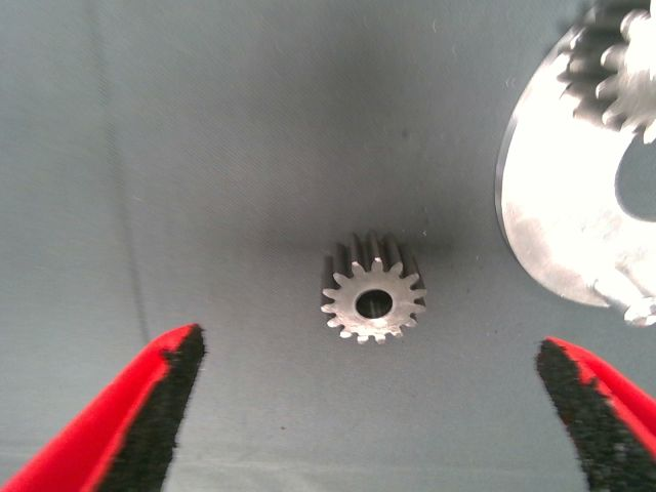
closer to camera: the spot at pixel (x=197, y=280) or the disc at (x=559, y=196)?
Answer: disc at (x=559, y=196)
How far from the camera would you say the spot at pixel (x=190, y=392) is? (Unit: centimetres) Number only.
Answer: 8.8
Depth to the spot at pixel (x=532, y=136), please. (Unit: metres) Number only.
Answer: 0.142
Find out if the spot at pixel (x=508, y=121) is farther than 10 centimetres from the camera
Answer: Yes
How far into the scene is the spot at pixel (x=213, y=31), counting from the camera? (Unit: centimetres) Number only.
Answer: 13.1
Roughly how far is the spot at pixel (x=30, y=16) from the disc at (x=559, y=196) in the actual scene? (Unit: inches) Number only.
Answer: 7.7
